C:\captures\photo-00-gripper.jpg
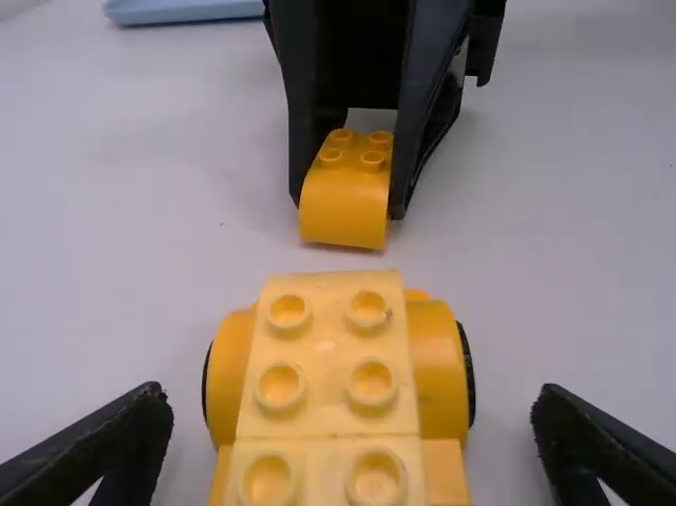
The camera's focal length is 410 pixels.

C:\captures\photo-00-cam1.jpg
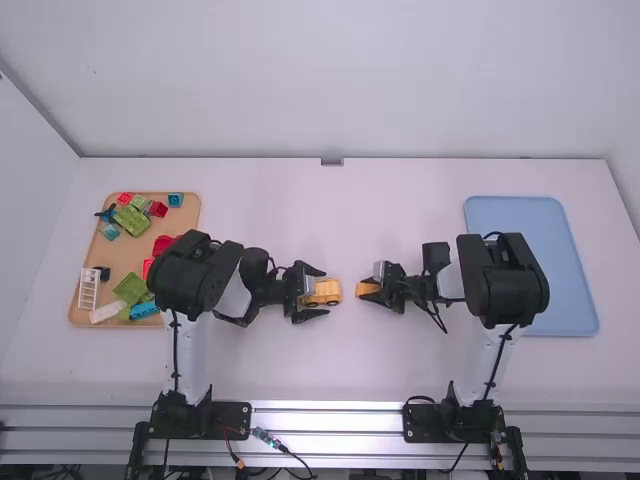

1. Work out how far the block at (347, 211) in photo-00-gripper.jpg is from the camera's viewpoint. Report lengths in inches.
5.8
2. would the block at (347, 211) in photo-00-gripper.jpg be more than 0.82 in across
Yes
